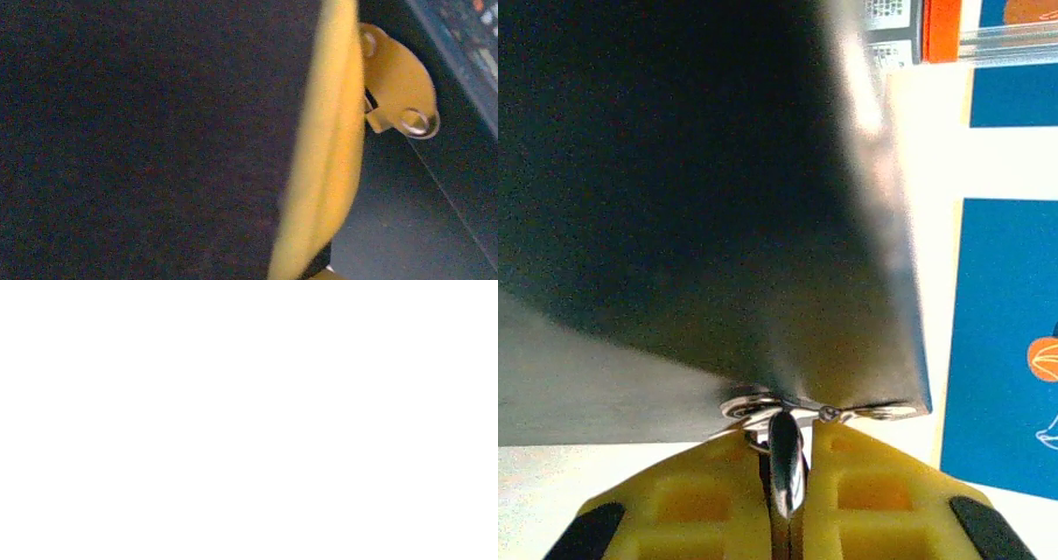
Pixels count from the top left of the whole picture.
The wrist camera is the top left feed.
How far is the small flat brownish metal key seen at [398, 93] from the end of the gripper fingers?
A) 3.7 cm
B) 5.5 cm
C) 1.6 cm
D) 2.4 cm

B) 5.5 cm

